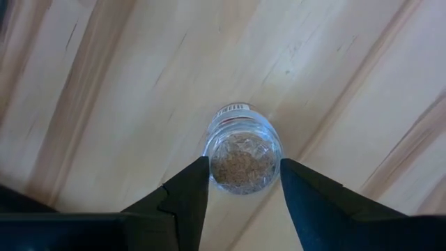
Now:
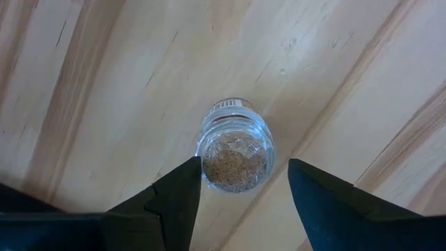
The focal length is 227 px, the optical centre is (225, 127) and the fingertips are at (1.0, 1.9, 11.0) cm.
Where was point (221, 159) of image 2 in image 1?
[230, 160]
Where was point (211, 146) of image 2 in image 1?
[220, 146]
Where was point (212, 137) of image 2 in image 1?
[220, 137]
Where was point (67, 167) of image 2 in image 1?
[72, 169]
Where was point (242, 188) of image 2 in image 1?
[250, 190]
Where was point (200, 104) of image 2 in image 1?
[206, 107]
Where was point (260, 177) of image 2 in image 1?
[268, 179]
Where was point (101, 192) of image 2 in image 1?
[105, 194]
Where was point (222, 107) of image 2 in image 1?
[230, 110]
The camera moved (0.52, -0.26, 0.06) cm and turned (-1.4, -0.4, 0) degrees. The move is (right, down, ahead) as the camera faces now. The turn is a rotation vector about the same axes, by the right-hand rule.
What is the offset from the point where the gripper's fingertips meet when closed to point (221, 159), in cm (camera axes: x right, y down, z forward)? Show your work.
Same point in image 1: (230, 160)
Lens distortion: small
Without the rotation = (230, 160) rotated by (1.4, 0.4, 0) degrees = (232, 154)
Shift in x = 232 − 221 = 11 px
Pixels from centre = 232 − 225 = 7 px
Depth = (focal length × move right − pixels from centre × move ahead) ÷ shift = (227 × 0.52 − 7 × 0.06) ÷ 11 = (118.04 − 0.42) ÷ 11 = 117.62 ÷ 11 = 10.7 cm
Right of the camera = (x − centre x) × depth ÷ focal length = (221 − 225) × 10.7 ÷ 227 = -0.2 cm
Down from the camera = (y − centre y) × depth ÷ focal length = (159 − 127) × 10.7 ÷ 227 = 1.5 cm
From the fingertips = (right, down, depth) − fingertips = (-0.2, 1.5, 10.7) − (1.0, 1.9, 11.0) = (-1.2, -0.4, -0.3) cm
Between the fingers? yes
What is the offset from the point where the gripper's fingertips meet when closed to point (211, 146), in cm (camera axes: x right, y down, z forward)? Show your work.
Same point in image 1: (220, 146)
Lens distortion: small
Without the rotation = (220, 146) rotated by (1.4, 0.4, 0) degrees = (222, 140)
Shift in x = 222 − 211 = 11 px
Pixels from centre = 222 − 225 = -3 px
Depth = (focal length × move right − pixels from centre × move ahead) ÷ shift = (227 × 0.52 − (-3) × 0.06) ÷ 11 = (118.04 − (-0.18)) ÷ 11 = 118.22 ÷ 11 = 10.7 cm
Right of the camera = (x − centre x) × depth ÷ focal length = (211 − 225) × 10.7 ÷ 227 = -0.7 cm
Down from the camera = (y − centre y) × depth ÷ focal length = (146 − 127) × 10.7 ÷ 227 = 0.9 cm
From the fingertips = (right, down, depth) − fingertips = (-0.7, 0.9, 10.7) − (1.0, 1.9, 11.0) = (-1.7, -1.0, -0.3) cm
Between the fingers? maybe
